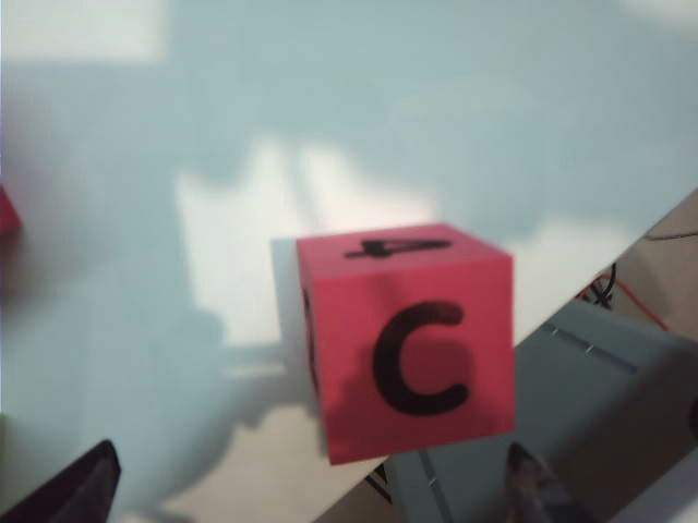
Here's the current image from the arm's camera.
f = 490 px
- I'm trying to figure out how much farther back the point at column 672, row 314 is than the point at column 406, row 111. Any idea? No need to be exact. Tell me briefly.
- Something like 40 inches.
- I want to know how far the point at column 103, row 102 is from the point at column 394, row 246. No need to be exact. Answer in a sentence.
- It comes to 4 inches.
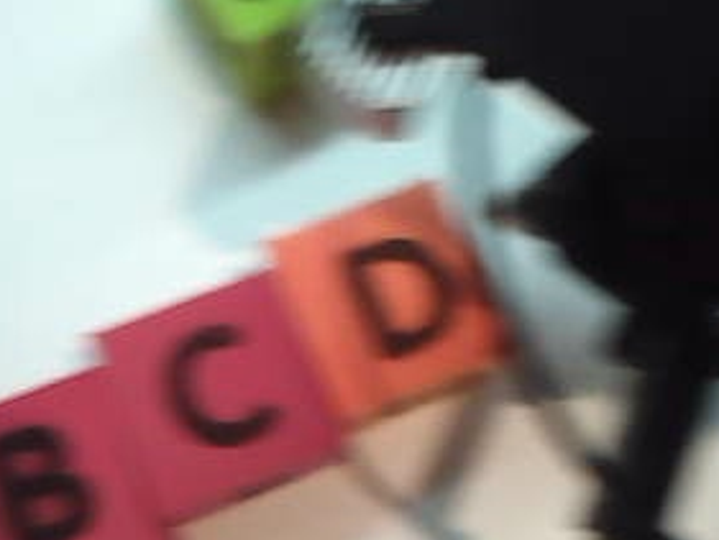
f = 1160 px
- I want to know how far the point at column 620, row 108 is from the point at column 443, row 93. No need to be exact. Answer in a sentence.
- It comes to 6 inches.
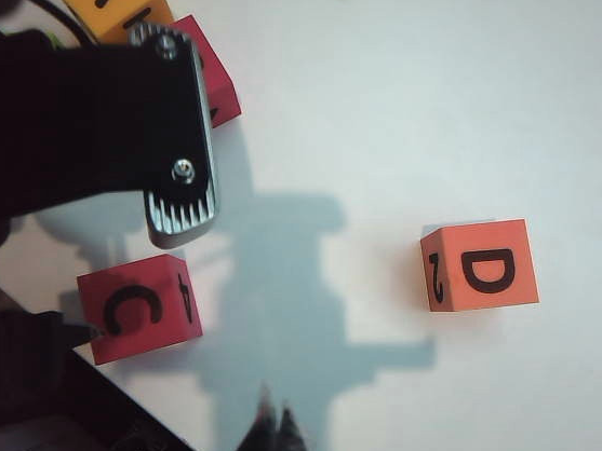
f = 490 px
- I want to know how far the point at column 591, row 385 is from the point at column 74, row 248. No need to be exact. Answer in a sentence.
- It comes to 14 inches.
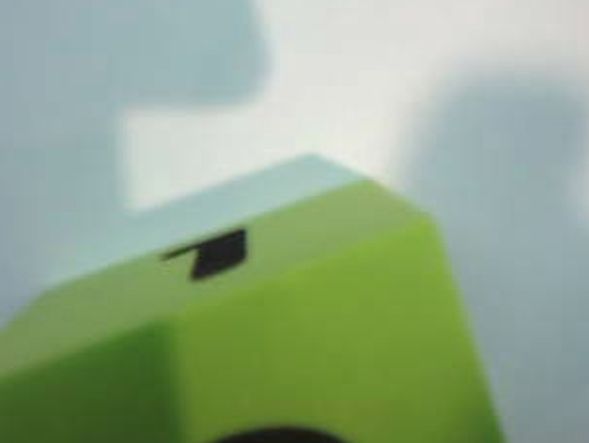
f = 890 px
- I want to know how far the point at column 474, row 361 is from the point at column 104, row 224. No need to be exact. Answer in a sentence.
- It comes to 3 inches.
